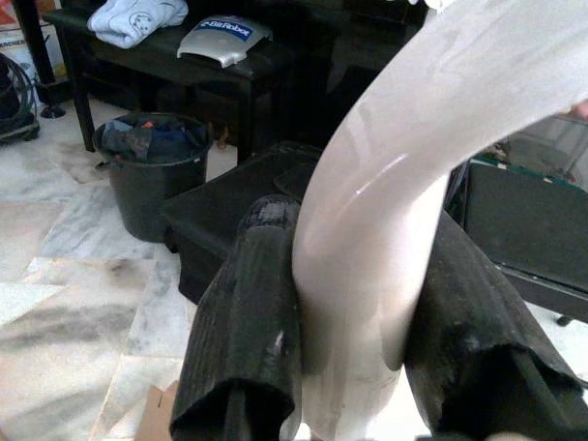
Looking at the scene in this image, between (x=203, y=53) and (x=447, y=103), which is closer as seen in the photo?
(x=447, y=103)

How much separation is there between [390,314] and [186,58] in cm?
95.8

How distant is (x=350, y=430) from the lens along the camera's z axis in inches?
3.27

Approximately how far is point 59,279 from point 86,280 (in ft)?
0.199

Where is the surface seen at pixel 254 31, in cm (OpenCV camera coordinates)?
(-9.5, -46.8, 95.9)

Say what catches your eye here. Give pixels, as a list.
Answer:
- curved cream dustpan handle (413, 136)

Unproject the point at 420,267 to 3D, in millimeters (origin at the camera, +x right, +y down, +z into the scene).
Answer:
(19, 7, 60)

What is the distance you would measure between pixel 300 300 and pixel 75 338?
909mm

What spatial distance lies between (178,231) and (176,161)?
0.715ft

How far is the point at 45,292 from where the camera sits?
2.921 feet

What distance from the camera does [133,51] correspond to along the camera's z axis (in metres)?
0.968

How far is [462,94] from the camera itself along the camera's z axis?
6.5cm

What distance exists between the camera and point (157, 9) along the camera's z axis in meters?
0.995

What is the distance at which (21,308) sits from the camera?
2.810 feet

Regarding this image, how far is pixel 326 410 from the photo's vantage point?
79mm

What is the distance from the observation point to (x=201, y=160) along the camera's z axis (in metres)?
0.939
